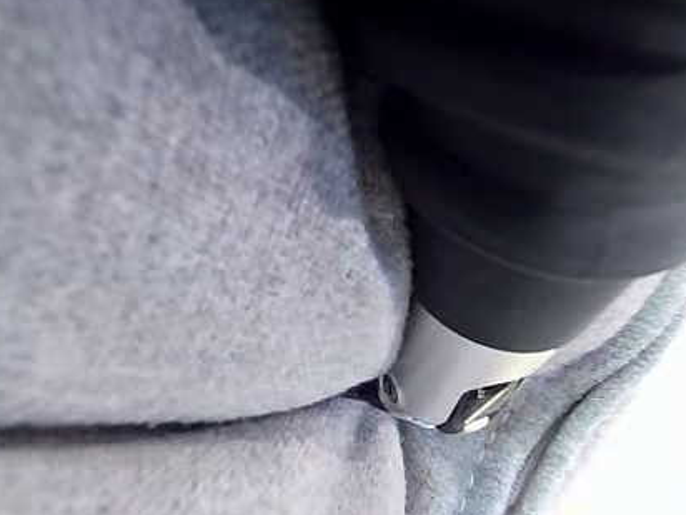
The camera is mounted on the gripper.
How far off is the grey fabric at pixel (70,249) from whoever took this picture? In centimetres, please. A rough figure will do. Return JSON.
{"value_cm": 5}

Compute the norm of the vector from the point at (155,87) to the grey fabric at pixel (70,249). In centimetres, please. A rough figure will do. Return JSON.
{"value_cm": 2}

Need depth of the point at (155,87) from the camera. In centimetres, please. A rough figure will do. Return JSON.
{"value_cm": 5}

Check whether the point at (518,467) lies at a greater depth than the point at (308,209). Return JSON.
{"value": true}

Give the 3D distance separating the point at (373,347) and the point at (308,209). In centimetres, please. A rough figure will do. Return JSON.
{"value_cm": 2}

